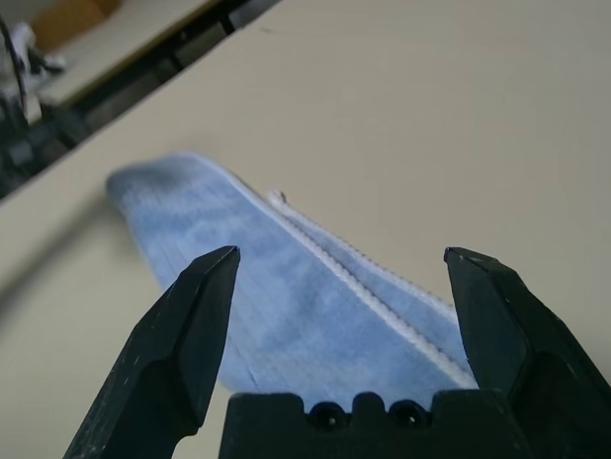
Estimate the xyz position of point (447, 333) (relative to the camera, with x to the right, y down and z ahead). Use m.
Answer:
(0.075, 0.055, 0.208)

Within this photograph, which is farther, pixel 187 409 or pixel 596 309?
pixel 596 309

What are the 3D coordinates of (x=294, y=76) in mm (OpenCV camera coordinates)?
(-15, -198, 503)

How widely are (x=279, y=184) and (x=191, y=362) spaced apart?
0.928ft

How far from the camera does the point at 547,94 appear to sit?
309 mm

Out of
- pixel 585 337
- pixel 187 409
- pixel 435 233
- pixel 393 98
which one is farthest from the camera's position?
pixel 393 98

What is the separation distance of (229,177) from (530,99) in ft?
0.891

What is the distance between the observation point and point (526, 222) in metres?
0.241

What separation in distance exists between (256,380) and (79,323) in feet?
0.653

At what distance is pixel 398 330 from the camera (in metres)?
0.218

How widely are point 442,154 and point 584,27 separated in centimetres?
19.1

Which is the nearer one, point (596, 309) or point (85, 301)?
point (596, 309)

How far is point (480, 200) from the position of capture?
26.4 cm

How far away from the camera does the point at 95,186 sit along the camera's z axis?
19.88 inches

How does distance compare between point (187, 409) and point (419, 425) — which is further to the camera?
point (187, 409)

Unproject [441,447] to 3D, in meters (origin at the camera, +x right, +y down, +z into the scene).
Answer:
(0.019, 0.031, 0.056)

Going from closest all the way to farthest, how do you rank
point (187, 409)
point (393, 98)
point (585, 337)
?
point (187, 409) → point (585, 337) → point (393, 98)

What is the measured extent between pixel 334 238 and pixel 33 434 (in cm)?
25.4

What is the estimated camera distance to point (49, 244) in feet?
1.468

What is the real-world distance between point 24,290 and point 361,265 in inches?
14.43

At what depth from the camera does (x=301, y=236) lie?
0.949 ft

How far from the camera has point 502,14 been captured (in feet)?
1.364

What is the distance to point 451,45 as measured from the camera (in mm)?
412
